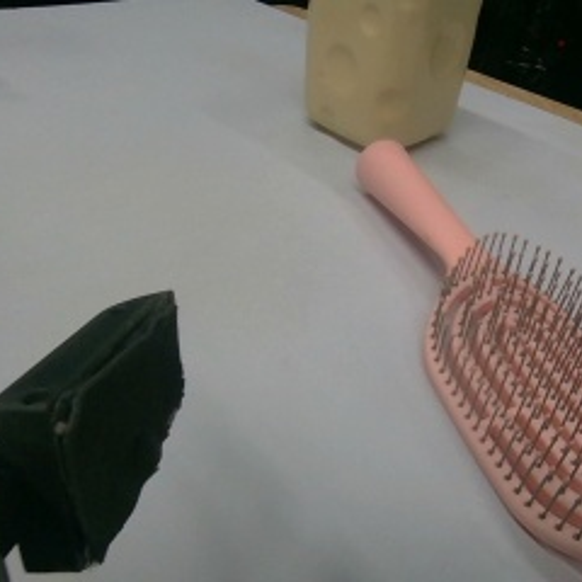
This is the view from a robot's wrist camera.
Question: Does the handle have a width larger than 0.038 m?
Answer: No

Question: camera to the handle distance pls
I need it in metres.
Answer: It's 0.265 m away.

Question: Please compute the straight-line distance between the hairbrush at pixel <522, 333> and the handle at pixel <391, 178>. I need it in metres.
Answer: Roughly 0.108 m.

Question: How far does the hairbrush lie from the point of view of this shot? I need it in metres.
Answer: About 0.197 m.

